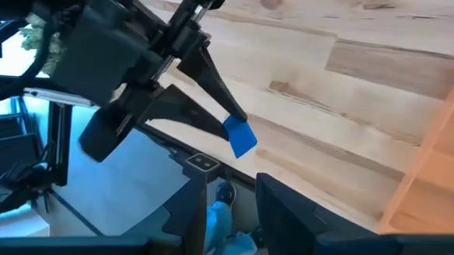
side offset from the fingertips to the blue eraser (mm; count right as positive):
+15
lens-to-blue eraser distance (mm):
204
